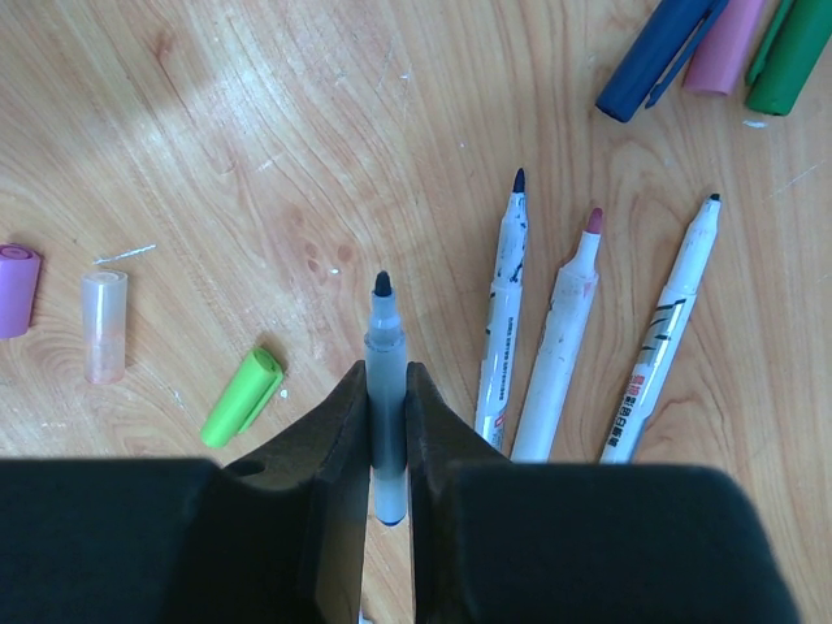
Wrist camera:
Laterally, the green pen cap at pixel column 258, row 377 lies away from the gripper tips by 46 mm left.
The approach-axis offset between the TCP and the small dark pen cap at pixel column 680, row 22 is 58 mm.
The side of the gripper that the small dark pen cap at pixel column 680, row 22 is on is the right.
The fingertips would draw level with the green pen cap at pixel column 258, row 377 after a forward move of 11 mm.
